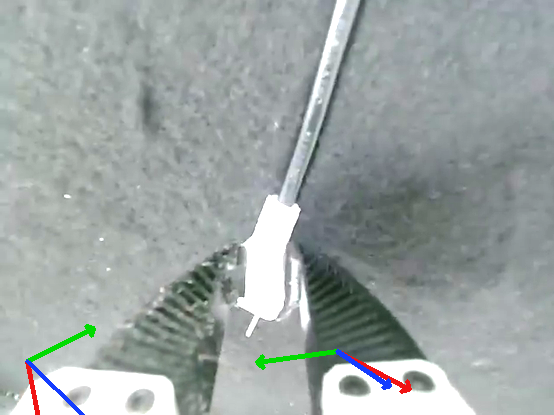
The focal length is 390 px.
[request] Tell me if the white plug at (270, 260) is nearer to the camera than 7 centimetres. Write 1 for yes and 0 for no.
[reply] 0
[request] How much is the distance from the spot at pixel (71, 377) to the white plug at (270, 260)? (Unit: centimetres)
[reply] The segment joining the spot at pixel (71, 377) and the white plug at (270, 260) has a length of 6.0 centimetres.
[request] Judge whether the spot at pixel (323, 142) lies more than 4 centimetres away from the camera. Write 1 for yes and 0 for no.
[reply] 1
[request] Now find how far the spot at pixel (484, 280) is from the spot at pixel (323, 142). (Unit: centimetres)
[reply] The spot at pixel (484, 280) lies at a distance from the spot at pixel (323, 142) of about 7.0 centimetres.
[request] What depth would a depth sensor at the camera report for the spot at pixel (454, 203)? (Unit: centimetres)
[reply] In this image, the depth of the spot at pixel (454, 203) is roughly 10.5 centimetres.
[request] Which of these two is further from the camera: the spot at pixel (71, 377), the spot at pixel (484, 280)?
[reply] Between the spot at pixel (71, 377) and the spot at pixel (484, 280), the one lying at greater depth is the spot at pixel (484, 280).
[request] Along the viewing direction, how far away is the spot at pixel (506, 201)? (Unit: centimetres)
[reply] The z-distance from the camera to the spot at pixel (506, 201) is 10.3 centimetres.
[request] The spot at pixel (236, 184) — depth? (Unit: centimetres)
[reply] From the lens, the spot at pixel (236, 184) is about 10.9 centimetres away.
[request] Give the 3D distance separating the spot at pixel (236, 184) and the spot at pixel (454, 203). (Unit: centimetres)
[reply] distance from the spot at pixel (236, 184) to the spot at pixel (454, 203) is roughly 5.9 centimetres
